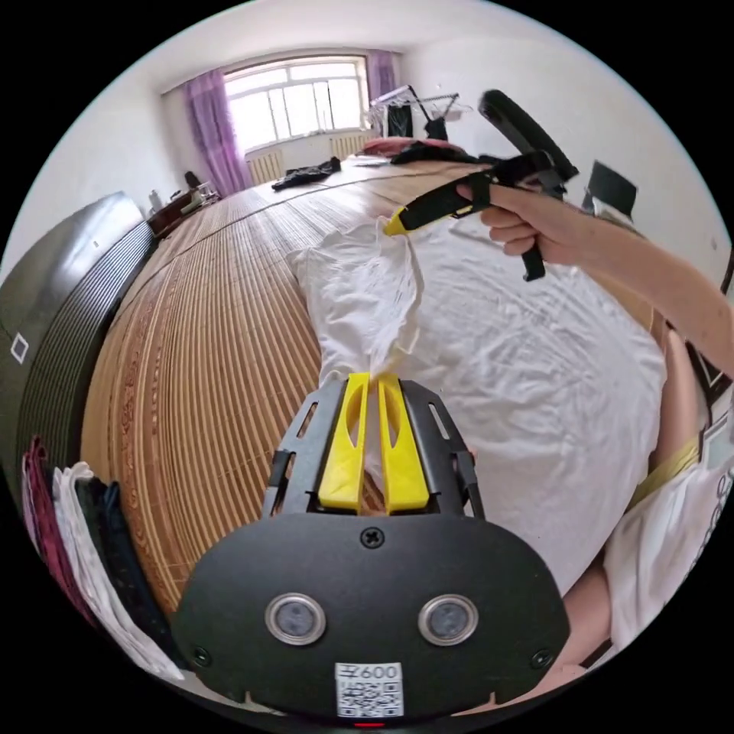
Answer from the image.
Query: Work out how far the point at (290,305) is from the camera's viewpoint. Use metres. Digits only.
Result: 0.368
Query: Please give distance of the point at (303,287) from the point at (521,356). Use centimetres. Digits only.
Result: 39.3
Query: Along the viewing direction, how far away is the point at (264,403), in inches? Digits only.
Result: 10.8
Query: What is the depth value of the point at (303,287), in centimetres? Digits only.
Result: 38.1
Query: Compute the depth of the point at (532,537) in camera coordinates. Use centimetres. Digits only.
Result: 16.4
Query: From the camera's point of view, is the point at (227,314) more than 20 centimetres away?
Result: yep
